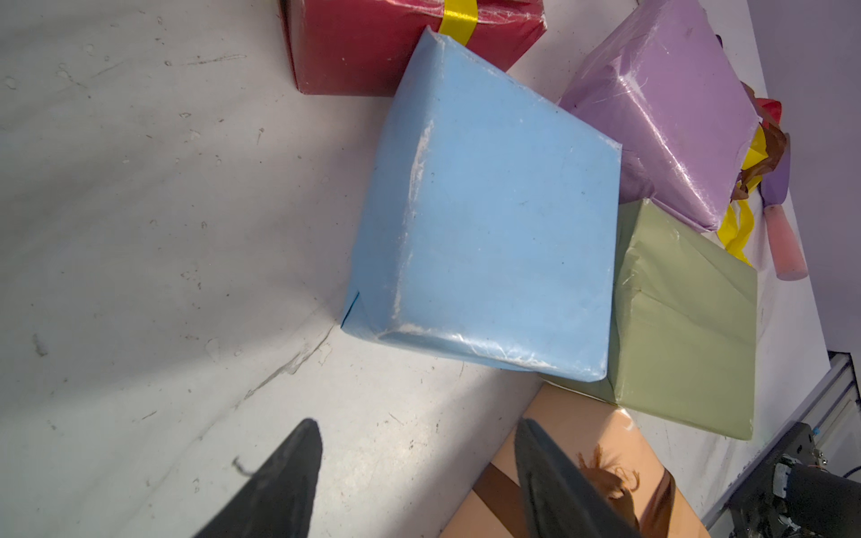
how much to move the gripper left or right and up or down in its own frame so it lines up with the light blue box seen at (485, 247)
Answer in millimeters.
Move the gripper 28 millimeters to the right and 32 millimeters up.
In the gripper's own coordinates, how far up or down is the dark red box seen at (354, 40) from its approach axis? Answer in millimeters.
The TCP, moving up or down in the gripper frame to center on the dark red box seen at (354, 40), needs to go 113 millimeters up.
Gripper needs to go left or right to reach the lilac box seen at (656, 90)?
Right, I think.
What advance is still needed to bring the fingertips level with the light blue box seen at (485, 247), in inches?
Something like 2.5 inches.
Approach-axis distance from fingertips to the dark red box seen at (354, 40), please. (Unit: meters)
About 0.112 meters, forward only.
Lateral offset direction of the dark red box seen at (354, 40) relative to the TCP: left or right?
My answer: left.
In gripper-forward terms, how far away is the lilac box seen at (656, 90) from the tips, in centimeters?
16.6 centimeters along the approach axis.
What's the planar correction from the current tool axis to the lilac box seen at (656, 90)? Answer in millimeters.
In the tool frame, pointing the fingers straight at the lilac box seen at (656, 90) calls for a shift of 155 millimeters to the right and 94 millimeters up.
